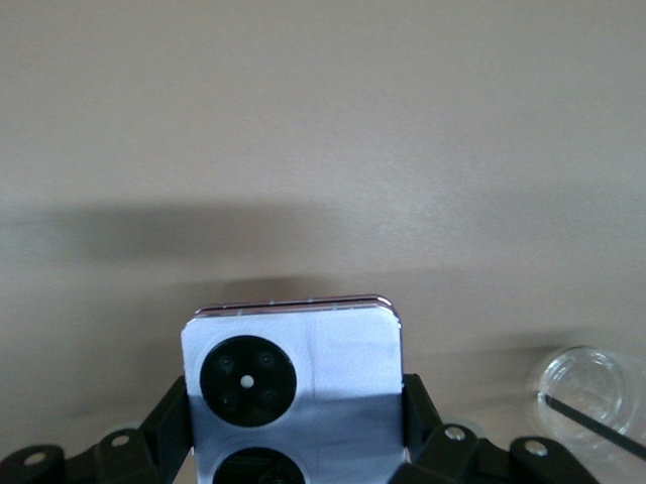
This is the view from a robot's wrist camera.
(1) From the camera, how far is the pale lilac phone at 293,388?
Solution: About 12.8 cm.
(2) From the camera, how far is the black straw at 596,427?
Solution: About 19.7 cm.
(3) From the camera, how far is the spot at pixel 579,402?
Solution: About 23.2 cm.
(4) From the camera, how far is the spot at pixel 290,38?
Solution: About 20.9 cm.
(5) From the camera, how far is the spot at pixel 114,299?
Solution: About 20.6 cm.
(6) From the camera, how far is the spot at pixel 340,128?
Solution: About 21.4 cm.
